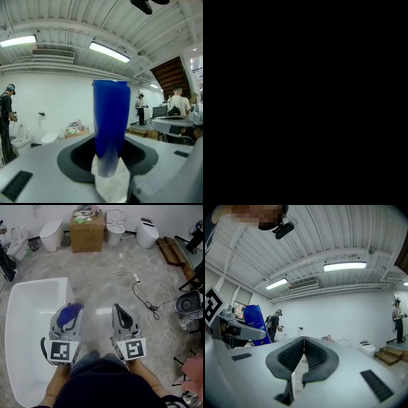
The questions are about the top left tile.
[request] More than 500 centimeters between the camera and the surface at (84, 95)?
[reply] no
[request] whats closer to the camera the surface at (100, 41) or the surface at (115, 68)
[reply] the surface at (100, 41)
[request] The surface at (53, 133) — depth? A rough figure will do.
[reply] 167 centimeters
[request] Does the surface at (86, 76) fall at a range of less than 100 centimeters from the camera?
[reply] no
